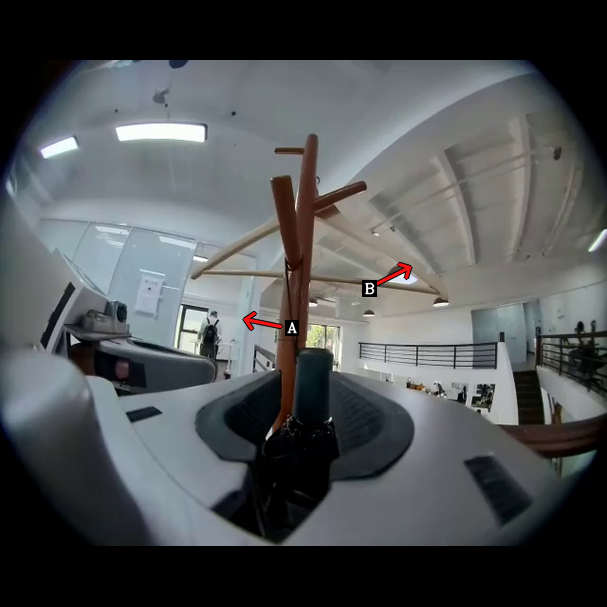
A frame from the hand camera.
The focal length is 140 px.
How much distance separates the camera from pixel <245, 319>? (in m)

Around 2.02 m.

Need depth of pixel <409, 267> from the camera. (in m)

Around 0.17 m.

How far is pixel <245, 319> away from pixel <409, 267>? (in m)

Around 2.14 m.

